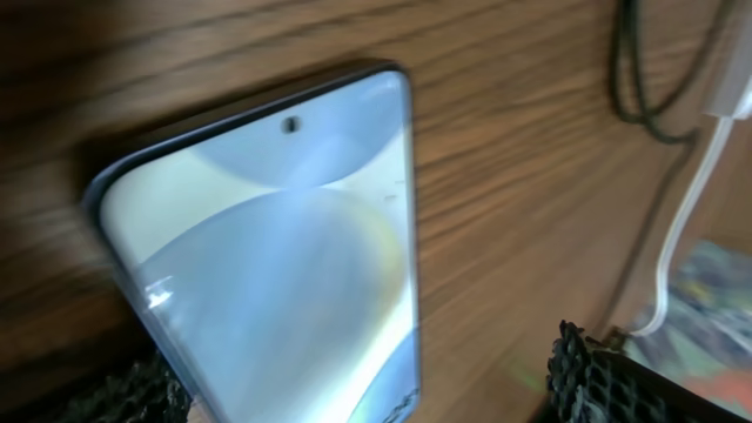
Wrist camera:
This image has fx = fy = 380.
Question: Tell me which way, left or right, the TCP should go for the phone.
Answer: left

Question: up or down, gripper frame, gripper line to the phone, how far
Answer: up 1.4 inches

